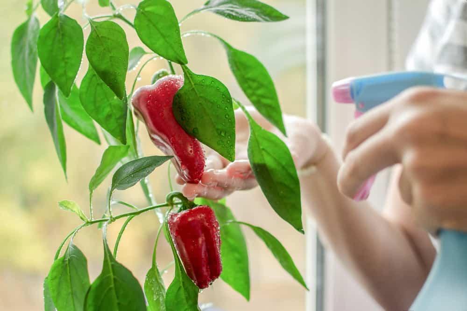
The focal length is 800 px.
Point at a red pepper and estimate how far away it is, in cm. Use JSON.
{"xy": [169, 126], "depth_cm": 72.9}
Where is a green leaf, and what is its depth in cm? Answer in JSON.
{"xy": [275, 173], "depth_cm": 76.3}
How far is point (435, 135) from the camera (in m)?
0.799
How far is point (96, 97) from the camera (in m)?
0.742
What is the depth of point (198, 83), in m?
0.710
